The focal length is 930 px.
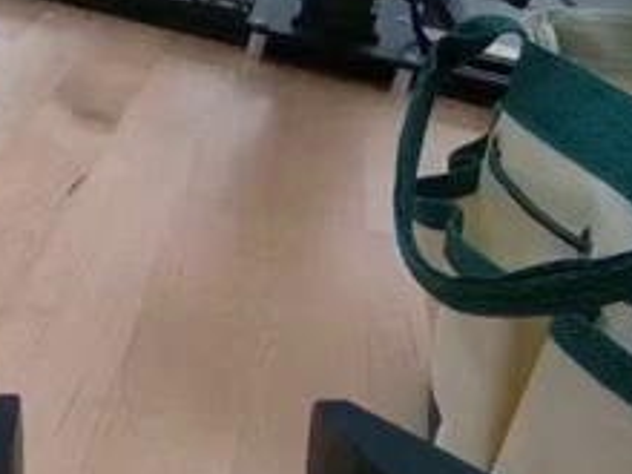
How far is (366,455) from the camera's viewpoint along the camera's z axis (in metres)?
0.09

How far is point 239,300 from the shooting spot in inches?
15.66

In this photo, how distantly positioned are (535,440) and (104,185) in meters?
0.28

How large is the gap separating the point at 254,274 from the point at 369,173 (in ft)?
0.51

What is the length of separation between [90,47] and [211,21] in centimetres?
11.1

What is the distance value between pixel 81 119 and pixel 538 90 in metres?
0.32

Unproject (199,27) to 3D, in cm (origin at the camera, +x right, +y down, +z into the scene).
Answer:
(-8.8, -15.6, 70.3)

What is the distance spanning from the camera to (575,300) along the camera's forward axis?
226mm

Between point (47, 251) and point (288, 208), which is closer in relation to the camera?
point (47, 251)

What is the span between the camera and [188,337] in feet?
1.19

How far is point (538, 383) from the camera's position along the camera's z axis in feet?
0.79

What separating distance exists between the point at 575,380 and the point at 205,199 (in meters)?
0.27

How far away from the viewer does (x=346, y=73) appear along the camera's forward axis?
0.71 metres

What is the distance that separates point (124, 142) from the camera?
1.665 feet

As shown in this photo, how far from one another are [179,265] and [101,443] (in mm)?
127

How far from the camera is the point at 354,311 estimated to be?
418mm

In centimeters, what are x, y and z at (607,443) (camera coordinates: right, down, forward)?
(6.2, 4.6, 22.3)

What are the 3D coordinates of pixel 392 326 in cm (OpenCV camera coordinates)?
(3.0, 3.8, 41.5)

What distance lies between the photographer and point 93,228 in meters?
0.42
